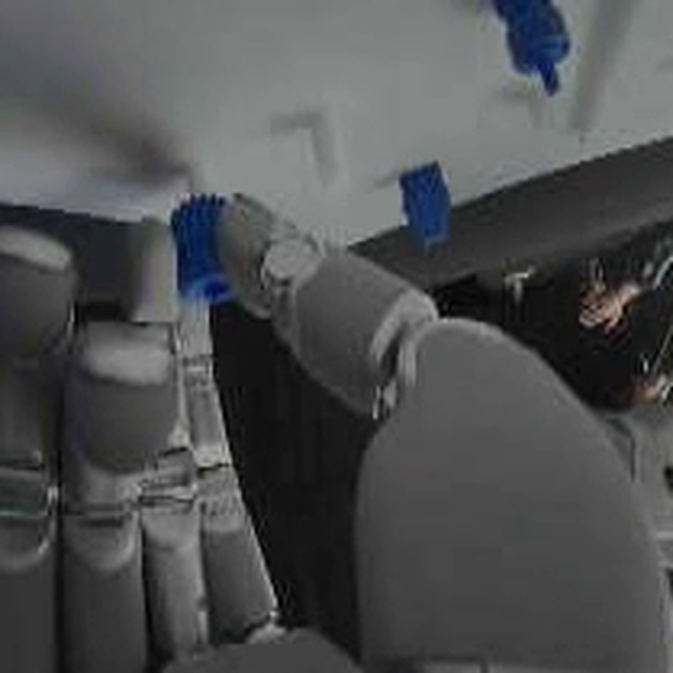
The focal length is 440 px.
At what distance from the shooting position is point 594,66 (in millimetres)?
119

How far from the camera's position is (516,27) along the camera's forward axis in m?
0.086

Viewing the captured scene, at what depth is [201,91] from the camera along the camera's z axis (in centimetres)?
9.8

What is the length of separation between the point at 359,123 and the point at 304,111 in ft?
0.073

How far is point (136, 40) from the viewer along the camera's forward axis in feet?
0.244

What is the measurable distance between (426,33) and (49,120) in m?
0.092

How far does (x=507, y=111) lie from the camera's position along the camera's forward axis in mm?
149

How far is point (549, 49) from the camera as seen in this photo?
84mm

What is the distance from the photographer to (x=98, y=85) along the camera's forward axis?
0.266 feet

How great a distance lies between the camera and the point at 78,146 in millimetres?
97

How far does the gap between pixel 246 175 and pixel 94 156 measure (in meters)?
0.055

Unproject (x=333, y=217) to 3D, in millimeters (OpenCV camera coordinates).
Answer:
(-1, -49, 221)

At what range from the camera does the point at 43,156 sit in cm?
9.4

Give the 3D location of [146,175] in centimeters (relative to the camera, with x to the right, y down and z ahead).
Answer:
(-5.8, -4.1, 12.5)

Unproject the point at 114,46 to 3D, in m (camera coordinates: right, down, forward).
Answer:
(-0.043, -0.048, 0.073)

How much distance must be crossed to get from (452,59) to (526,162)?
112mm
